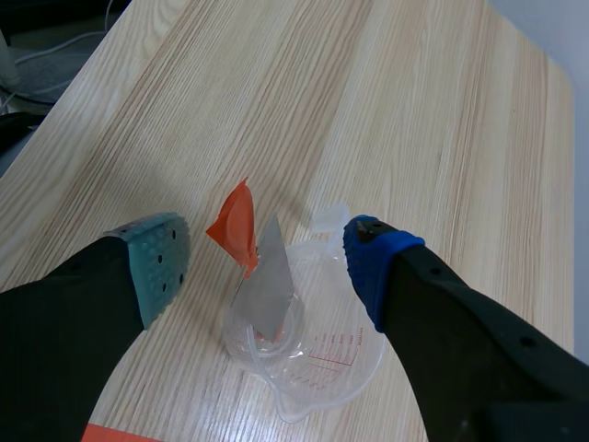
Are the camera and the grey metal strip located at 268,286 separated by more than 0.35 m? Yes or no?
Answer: no
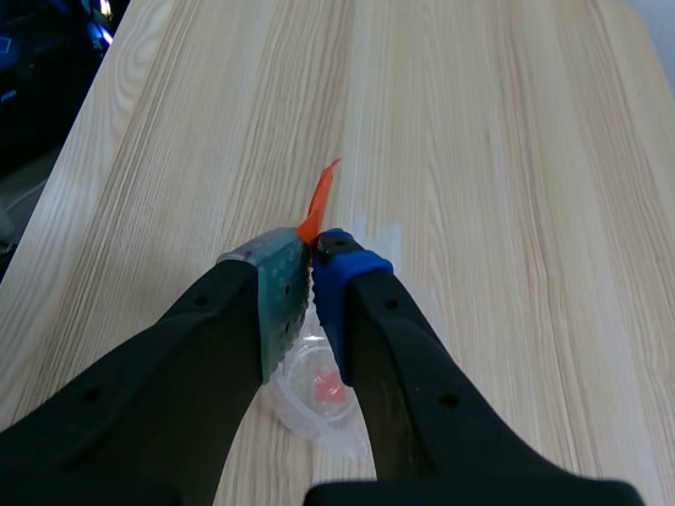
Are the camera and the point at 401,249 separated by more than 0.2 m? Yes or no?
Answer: yes
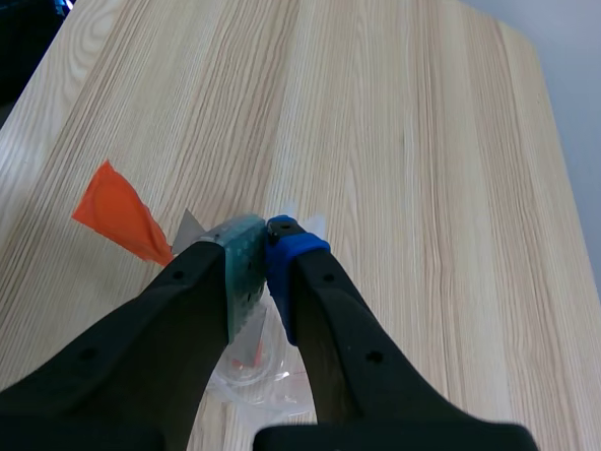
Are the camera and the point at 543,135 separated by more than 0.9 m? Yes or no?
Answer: no
